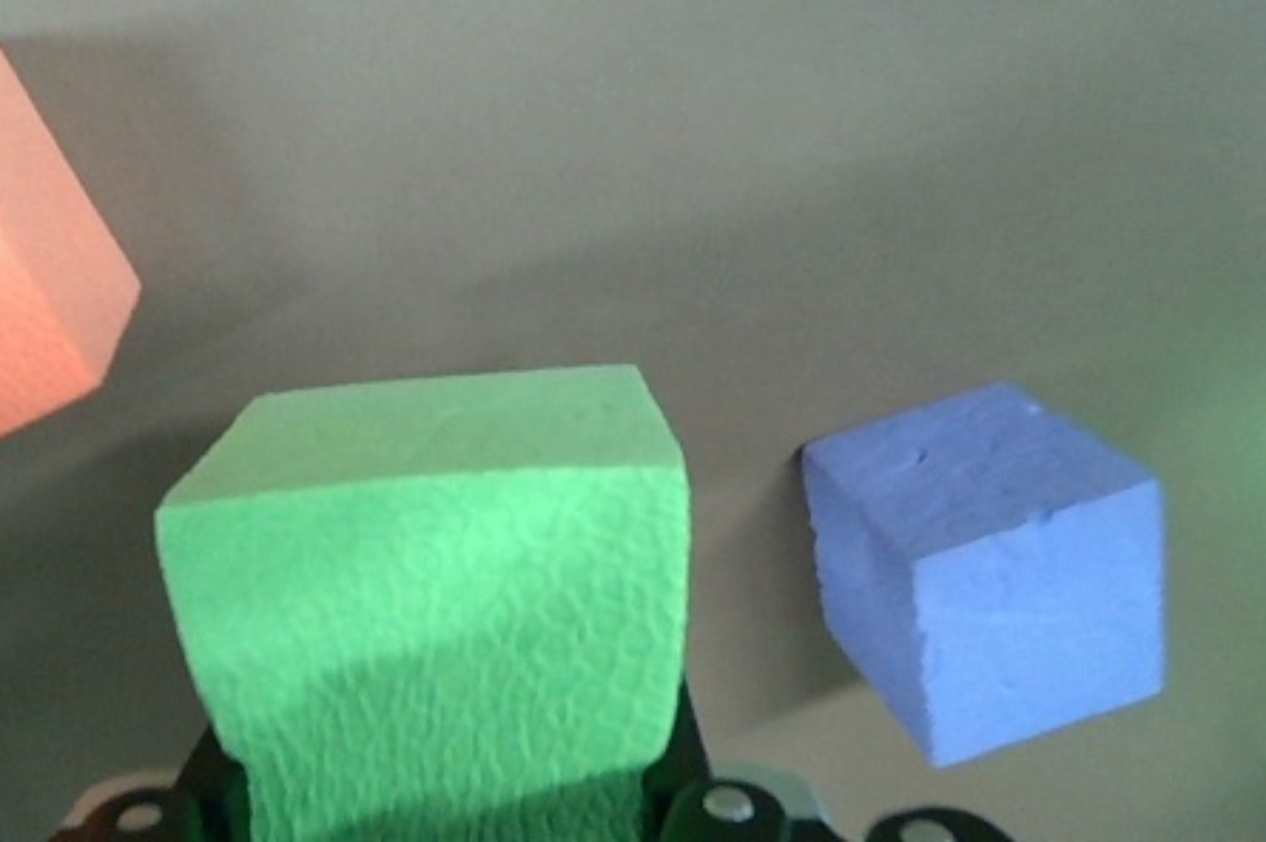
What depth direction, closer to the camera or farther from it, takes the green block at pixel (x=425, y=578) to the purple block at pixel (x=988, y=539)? farther
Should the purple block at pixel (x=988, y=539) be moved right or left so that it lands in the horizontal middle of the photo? left
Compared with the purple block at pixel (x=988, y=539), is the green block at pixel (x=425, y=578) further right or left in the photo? left
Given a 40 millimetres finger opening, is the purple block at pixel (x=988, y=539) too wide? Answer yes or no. yes
